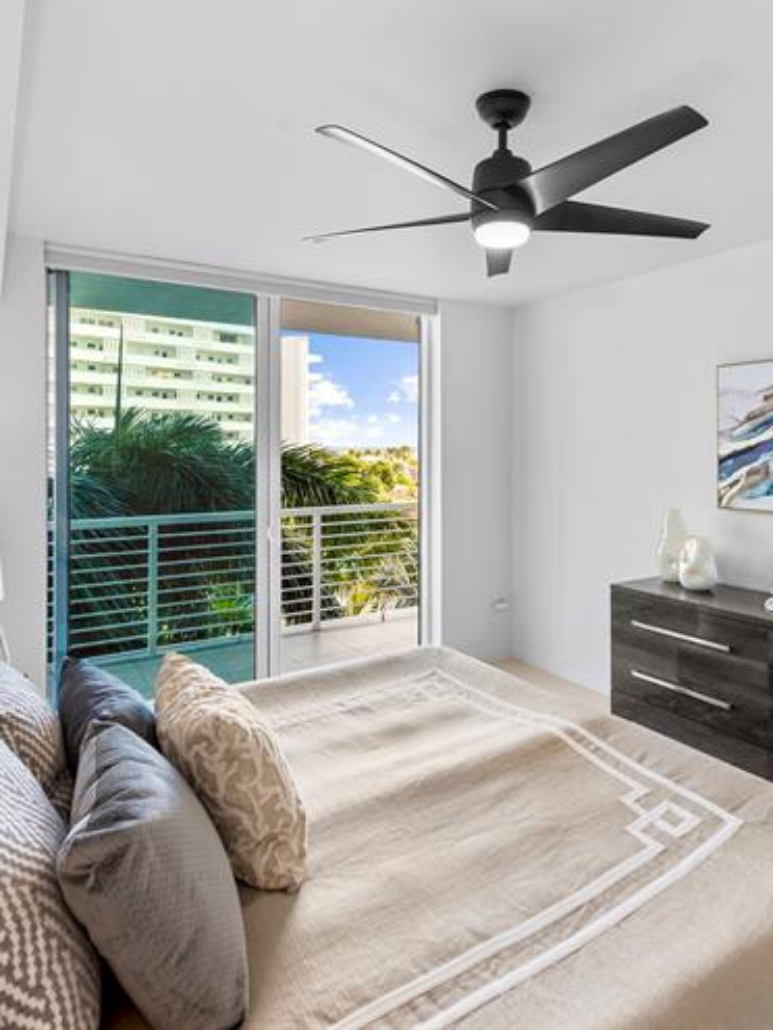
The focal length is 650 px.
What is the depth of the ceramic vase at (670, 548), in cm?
340.1
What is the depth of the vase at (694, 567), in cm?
326.0
